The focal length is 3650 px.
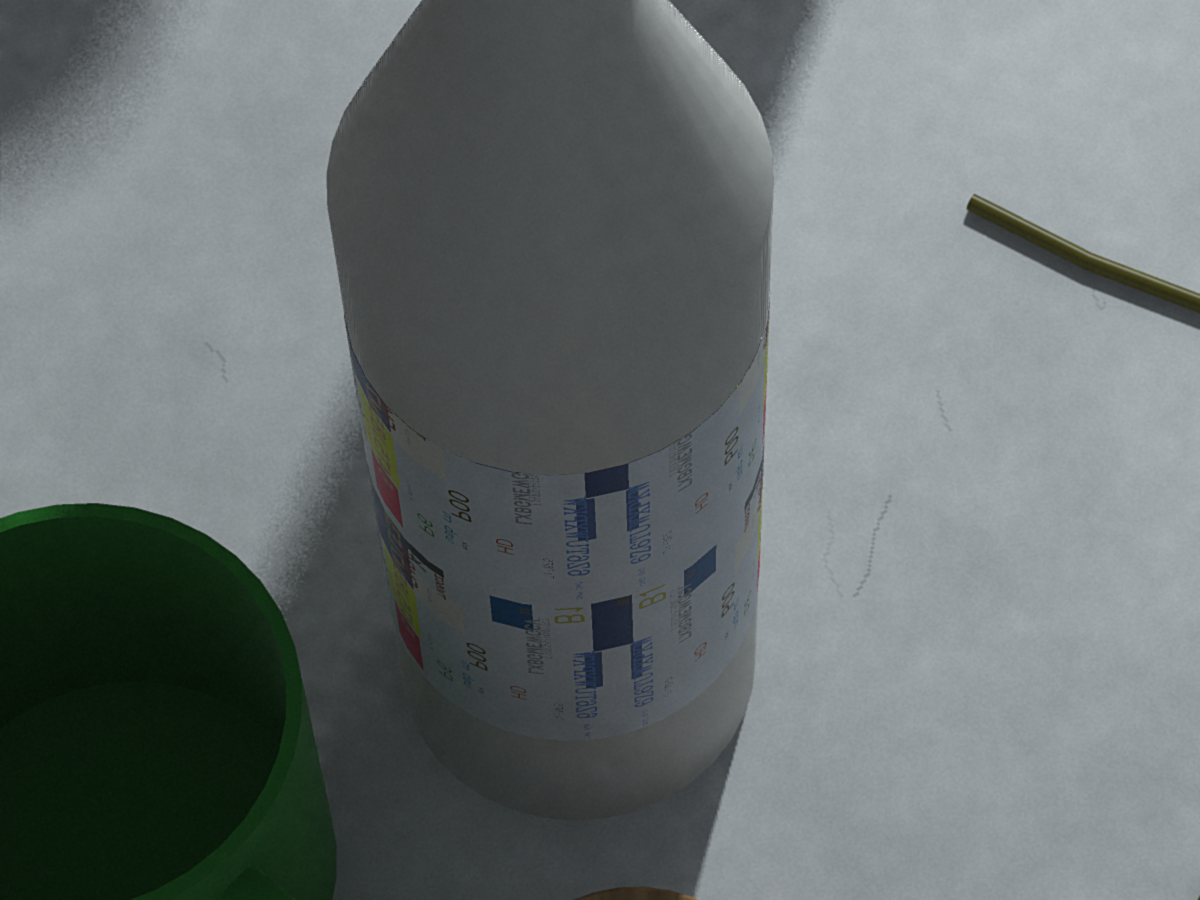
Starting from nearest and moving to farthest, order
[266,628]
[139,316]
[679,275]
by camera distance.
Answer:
[679,275], [266,628], [139,316]

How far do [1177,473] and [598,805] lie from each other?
0.494 ft

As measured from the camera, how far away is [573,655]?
2.275 feet

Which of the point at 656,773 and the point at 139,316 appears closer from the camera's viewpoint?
the point at 656,773

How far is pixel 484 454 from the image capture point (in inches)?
24.77

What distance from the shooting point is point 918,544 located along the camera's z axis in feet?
2.599

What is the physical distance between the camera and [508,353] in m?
0.599

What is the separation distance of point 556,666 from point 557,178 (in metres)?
0.147

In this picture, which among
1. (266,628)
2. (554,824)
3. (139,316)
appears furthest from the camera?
(139,316)

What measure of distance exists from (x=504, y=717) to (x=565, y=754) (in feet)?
0.058

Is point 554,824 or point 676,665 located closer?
point 676,665

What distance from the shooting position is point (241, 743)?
76.8cm

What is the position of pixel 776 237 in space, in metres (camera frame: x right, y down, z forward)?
(0.040, -0.048, 0.831)

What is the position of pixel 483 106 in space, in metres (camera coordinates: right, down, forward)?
(-0.018, -0.054, 0.571)

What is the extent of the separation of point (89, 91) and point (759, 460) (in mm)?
242

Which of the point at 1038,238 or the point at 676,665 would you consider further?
the point at 1038,238

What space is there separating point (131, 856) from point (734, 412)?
0.614ft

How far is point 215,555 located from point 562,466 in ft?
0.341

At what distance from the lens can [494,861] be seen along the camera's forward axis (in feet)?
2.487

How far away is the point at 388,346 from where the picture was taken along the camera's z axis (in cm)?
61.7

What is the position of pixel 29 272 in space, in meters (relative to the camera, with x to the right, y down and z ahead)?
(-0.130, -0.040, 0.831)

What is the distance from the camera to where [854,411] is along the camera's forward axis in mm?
809

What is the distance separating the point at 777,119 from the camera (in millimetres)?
847
